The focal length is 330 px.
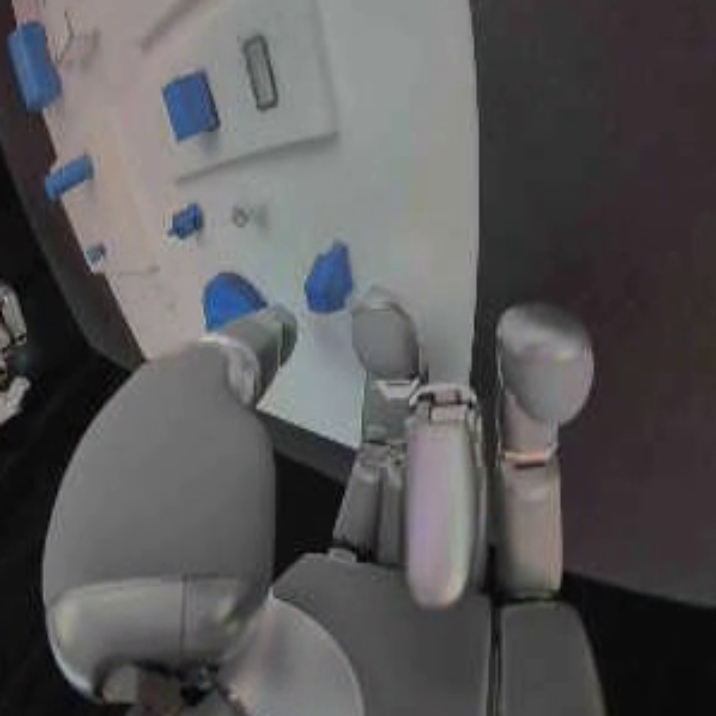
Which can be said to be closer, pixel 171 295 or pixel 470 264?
pixel 470 264

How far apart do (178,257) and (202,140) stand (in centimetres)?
9.9

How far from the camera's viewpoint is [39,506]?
0.603 m

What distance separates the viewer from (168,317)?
279 millimetres

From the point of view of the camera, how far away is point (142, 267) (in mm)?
243

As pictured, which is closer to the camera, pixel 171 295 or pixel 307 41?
pixel 307 41

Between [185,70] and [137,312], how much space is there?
0.884 feet

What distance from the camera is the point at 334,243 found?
0.481ft

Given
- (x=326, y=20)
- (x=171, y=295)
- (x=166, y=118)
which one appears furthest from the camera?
(x=171, y=295)

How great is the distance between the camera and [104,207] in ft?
0.723

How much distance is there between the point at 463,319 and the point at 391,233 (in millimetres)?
42

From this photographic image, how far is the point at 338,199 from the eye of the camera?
13.3 centimetres

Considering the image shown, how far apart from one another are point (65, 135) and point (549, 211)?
365mm

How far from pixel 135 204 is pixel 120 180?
0.065 ft

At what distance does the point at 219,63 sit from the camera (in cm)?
11.2

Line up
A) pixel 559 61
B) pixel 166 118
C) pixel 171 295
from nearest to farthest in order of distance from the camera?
pixel 559 61
pixel 166 118
pixel 171 295

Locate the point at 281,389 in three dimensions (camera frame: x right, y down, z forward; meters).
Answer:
(-0.059, 0.019, 0.247)

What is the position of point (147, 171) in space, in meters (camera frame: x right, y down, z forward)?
(-0.137, -0.102, 0.173)

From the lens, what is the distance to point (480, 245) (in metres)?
0.115

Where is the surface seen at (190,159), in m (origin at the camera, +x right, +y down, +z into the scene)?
(-0.089, -0.089, 0.150)

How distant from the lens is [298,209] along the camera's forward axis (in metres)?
0.145

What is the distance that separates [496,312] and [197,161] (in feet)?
0.522

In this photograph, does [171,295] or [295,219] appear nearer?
[295,219]
